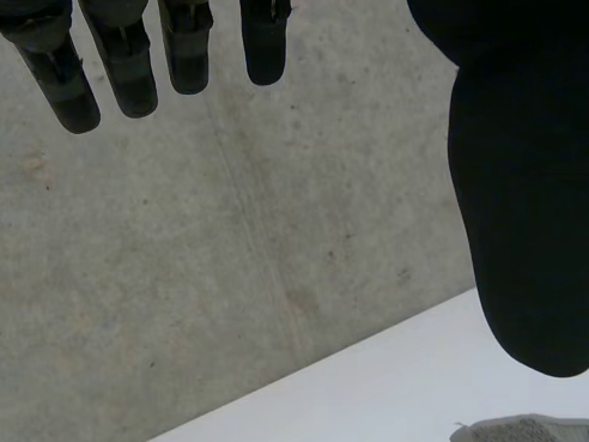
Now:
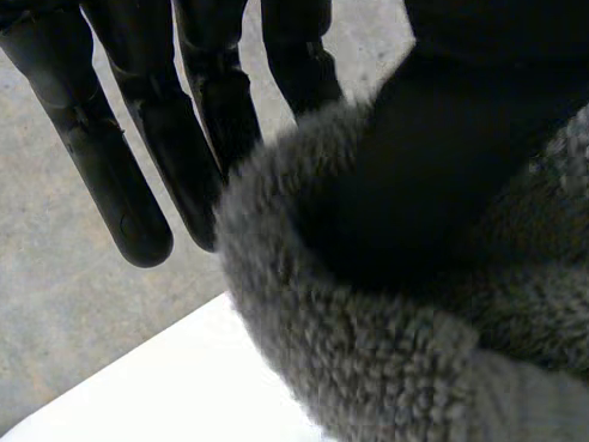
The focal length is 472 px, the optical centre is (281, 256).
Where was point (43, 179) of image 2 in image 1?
[25, 308]
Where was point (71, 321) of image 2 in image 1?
[20, 441]
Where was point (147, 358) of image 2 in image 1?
out of view
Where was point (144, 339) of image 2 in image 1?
out of view
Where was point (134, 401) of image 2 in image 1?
out of view
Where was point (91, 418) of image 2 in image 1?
out of view
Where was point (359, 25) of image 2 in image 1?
[333, 209]
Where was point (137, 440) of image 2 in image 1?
out of view
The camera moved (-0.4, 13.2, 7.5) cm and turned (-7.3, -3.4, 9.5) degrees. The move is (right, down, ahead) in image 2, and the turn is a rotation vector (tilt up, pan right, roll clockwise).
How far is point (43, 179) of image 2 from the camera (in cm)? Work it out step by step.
Match in image 1: (25, 308)
Lens distortion: small
Without the rotation = (25, 308) rotated by (7.3, 3.4, -9.5) degrees = (69, 285)
Shift in y = 285 - 179 = 106 px
Pixels from centre = 285 - 256 = 29 px
Depth = (focal length × move down - pixels from centre × move ahead) / shift = (472 × 13.2 - 29 × 7.5) / 106 = (6230.4 - 217.5) / 106 = 6012.9 / 106 = 56.7 cm
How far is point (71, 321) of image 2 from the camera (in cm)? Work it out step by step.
Match in image 1: (20, 441)
Lens distortion: small
Without the rotation = (20, 441) rotated by (7.3, 3.4, -9.5) degrees = (92, 406)
Shift in y = 406 - 321 = 85 px
Pixels from centre = 406 - 256 = 150 px
Depth = (focal length × move down - pixels from centre × move ahead) / shift = (472 × 13.2 - 150 × 7.5) / 85 = (6230.4 - 1125) / 85 = 5105.4 / 85 = 60.1 cm
